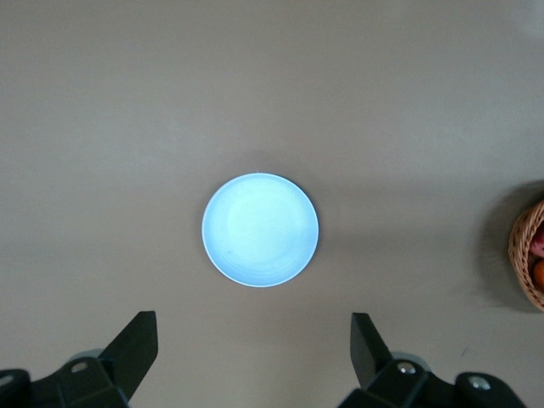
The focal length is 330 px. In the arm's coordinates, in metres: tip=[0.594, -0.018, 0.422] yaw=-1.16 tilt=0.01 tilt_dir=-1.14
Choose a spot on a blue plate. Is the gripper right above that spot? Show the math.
Blue plate: at (260, 229)
Where the gripper would land: (266, 221)
Gap right in the picture ≈ -0.011 m
Gap up in the picture ≈ -0.015 m
Picture right, in the arm's axes = (cos(yaw), sin(yaw)) = (cos(-1.16), sin(-1.16)) = (0.399, -0.917)
Picture up, in the arm's axes = (-sin(yaw), cos(yaw)) = (0.917, 0.399)
Move = gap right * picture right + gap up * picture up = -0.011 * (0.399, -0.917) + (-0.015) * (0.917, 0.399) = (-0.018, 0.004) m
Goal = tip + move = (0.594, -0.018) + (-0.018, 0.004) = (0.576, -0.014) m
Distance to move = sqrt((-0.018)^2 + 0.004^2) = 0.018 m
Lined up (within 0.02 m)? 0.018 < 0.02, so yes
